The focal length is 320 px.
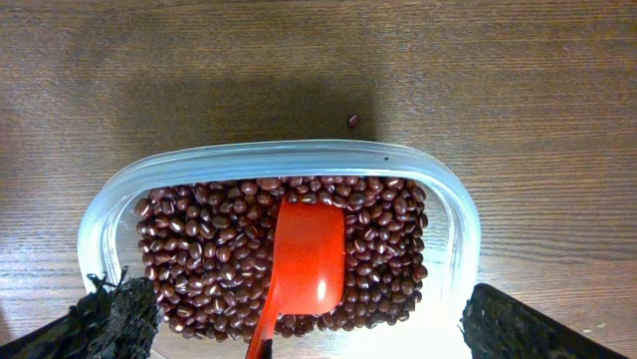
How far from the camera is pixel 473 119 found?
0.627ft

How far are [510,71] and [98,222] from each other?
217 millimetres

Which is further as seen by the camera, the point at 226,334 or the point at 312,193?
the point at 226,334

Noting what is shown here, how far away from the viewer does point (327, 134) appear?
18.9 cm

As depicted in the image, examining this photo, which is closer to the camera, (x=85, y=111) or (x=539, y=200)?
(x=85, y=111)

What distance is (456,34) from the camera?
17.6 centimetres

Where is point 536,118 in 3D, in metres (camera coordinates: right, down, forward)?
(0.133, -0.036, 0.193)

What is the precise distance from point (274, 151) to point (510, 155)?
0.519 ft

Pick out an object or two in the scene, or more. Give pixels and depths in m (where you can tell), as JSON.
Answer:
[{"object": "clear rounded-rectangular plastic tub", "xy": [458, 229]}, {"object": "single stray bean", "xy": [354, 121], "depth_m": 0.186}, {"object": "red scoop", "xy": [311, 253], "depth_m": 0.138}, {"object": "small reddish-brown beans", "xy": [208, 248], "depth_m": 0.147}]

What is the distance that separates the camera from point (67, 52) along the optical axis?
0.551 ft

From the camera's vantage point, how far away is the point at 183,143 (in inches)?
7.32

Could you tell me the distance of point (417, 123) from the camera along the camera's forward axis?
7.48 inches

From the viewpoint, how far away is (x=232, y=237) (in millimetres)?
148

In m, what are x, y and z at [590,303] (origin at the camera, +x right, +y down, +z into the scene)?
(0.209, 0.095, 0.243)

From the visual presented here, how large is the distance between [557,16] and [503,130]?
66mm

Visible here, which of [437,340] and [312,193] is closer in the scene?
[312,193]

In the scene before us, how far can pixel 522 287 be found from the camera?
9.22 inches

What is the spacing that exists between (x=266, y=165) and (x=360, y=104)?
0.294ft
